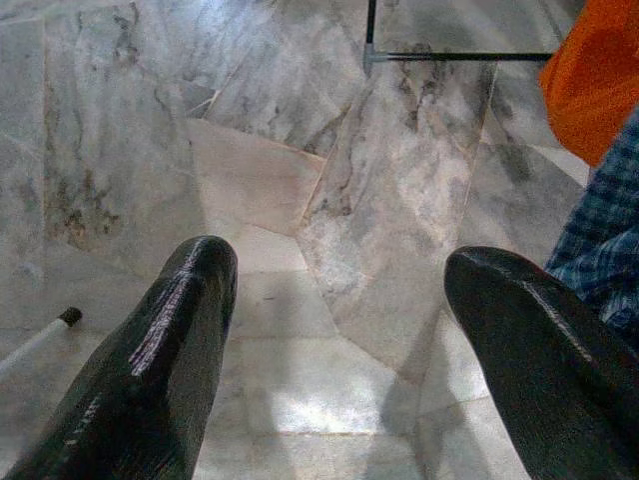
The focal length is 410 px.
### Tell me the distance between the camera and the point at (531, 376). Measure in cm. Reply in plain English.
That's 7.0 centimetres.

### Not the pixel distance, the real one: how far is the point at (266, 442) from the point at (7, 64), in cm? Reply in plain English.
They're about 103.8 centimetres apart.

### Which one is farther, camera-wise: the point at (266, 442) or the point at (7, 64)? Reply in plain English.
The point at (7, 64) is deeper.

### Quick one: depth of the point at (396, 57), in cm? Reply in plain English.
The camera is 99.3 centimetres from the point at (396, 57).

